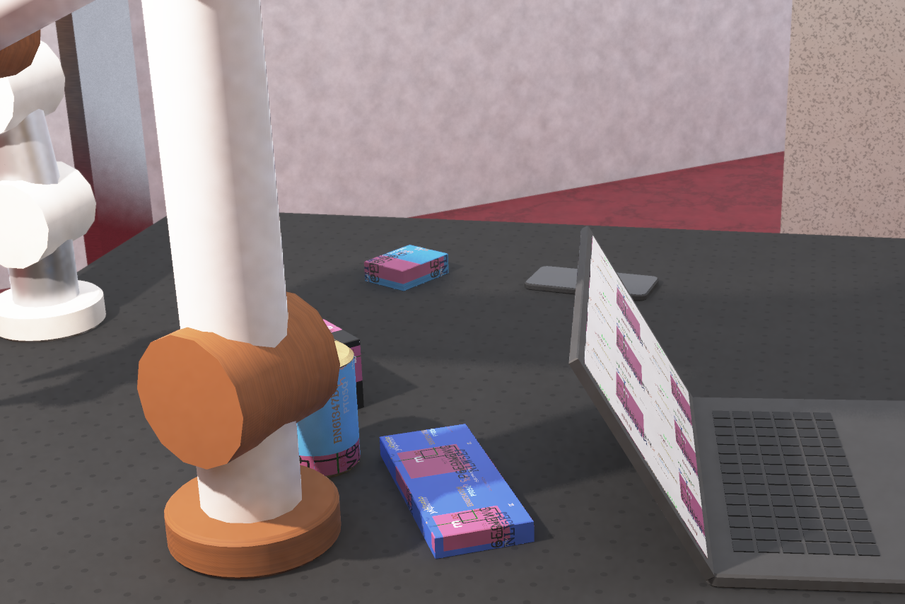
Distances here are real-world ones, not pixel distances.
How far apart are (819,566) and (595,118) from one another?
11.942 ft

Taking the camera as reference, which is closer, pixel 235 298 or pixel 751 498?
pixel 235 298

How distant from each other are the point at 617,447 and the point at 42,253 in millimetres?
703

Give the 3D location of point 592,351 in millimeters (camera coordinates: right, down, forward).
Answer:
(107, 38, 1027)

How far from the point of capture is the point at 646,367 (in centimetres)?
118.9

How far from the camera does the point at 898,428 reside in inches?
49.15

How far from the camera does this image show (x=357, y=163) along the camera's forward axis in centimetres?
419.7

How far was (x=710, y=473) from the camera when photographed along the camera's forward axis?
1.176m

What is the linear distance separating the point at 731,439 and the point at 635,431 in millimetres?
244

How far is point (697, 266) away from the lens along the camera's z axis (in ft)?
5.727

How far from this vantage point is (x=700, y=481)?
3.785 feet

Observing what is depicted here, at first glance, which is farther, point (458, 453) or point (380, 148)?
point (380, 148)

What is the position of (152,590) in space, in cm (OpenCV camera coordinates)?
(-23.4, 22.5, 104.9)

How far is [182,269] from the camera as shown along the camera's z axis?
1014 millimetres

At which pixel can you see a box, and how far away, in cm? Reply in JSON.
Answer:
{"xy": [455, 491], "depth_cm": 114.3}

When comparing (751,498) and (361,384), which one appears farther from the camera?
(361,384)

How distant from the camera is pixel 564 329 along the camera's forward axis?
5.075 feet

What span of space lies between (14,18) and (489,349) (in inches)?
25.78
